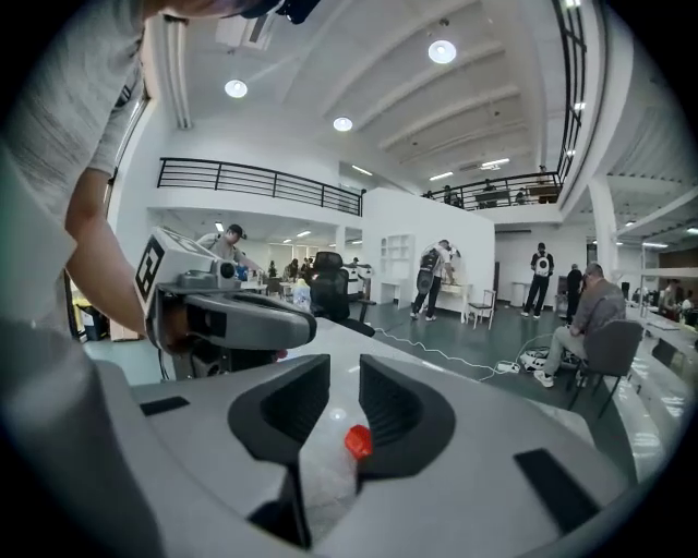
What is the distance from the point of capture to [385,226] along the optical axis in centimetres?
462.1

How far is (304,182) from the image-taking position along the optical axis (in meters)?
4.405

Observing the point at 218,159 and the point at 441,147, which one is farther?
the point at 441,147

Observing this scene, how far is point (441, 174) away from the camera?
21.109 ft

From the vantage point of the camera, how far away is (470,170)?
5.491 metres

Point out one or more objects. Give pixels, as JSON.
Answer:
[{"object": "cup", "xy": [358, 440]}]

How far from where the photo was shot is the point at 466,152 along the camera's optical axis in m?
4.750

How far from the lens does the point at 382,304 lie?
4.214 m

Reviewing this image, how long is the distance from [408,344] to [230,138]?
597.8 cm

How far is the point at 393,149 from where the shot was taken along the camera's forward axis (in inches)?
218.03

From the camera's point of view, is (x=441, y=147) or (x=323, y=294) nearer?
(x=323, y=294)

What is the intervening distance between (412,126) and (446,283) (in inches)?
210.08

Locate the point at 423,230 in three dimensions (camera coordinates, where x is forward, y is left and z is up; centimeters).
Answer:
(372.5, -188.2, 107.1)

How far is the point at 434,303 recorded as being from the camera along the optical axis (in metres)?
2.939

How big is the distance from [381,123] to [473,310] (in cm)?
612.6

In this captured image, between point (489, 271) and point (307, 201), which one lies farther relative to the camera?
point (307, 201)

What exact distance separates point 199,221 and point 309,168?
11.789ft

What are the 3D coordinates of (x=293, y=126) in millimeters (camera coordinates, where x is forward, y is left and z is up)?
(3816, 1589, 4439)
